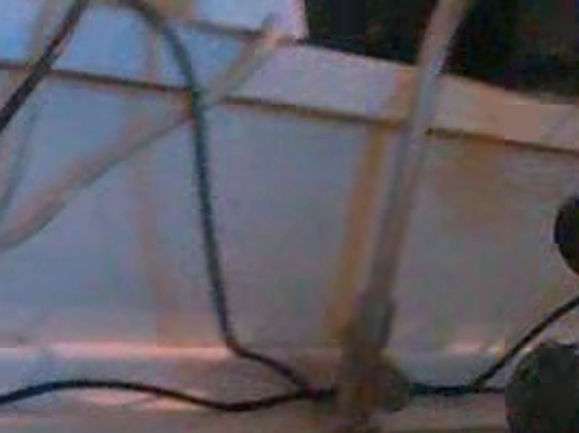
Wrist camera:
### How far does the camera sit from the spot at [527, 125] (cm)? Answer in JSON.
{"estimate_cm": 62.8}

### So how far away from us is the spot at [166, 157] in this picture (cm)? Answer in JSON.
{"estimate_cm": 50.5}

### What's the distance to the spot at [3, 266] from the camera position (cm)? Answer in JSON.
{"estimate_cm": 47.2}

